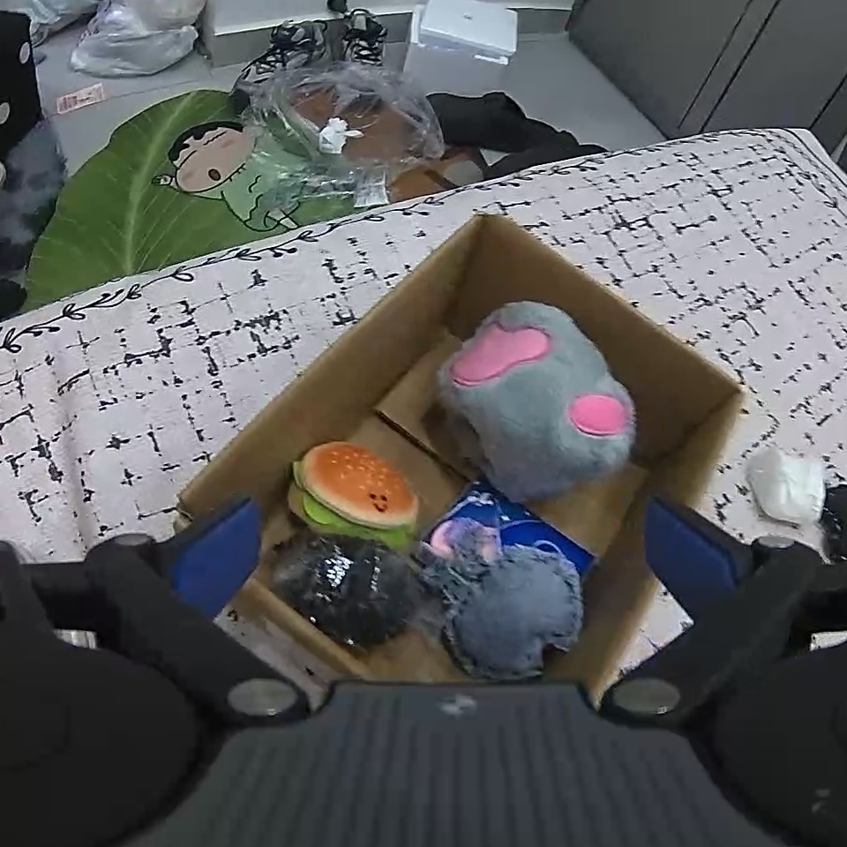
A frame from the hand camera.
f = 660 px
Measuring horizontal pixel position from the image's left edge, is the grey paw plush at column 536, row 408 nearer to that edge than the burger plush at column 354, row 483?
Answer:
no
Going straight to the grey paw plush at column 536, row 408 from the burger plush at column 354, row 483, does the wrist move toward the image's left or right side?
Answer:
right
